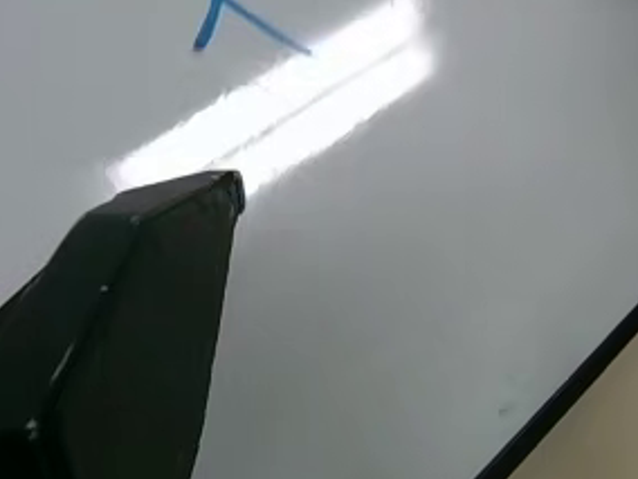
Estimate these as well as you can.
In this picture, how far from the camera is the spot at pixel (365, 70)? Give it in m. Around 0.191 m.
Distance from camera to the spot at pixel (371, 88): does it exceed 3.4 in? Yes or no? Yes.
